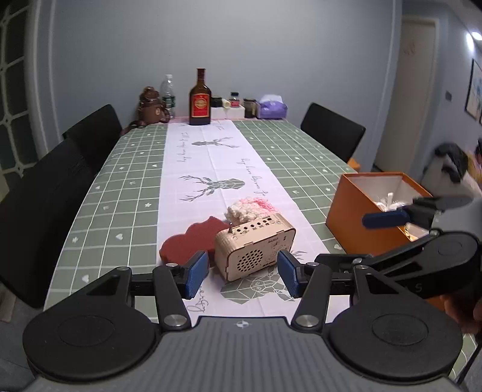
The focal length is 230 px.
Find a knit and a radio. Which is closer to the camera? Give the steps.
Knit: pixel (251, 208), depth ≈ 40.5 cm
Radio: pixel (255, 246), depth ≈ 28.8 cm
Compare the depths: 28.8 < 40.5
Closer: radio
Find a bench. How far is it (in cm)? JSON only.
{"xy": [126, 187], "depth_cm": 49.2}
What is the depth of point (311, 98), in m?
1.149
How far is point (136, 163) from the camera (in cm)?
59.1
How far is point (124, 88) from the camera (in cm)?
86.1
